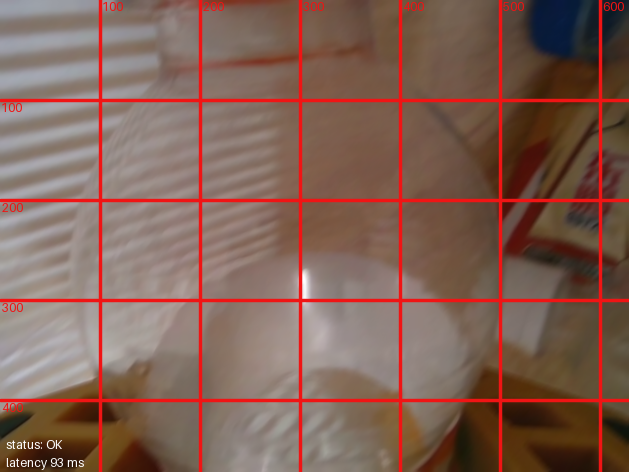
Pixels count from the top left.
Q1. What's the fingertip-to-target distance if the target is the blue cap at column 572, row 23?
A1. Approx. 130 millimetres

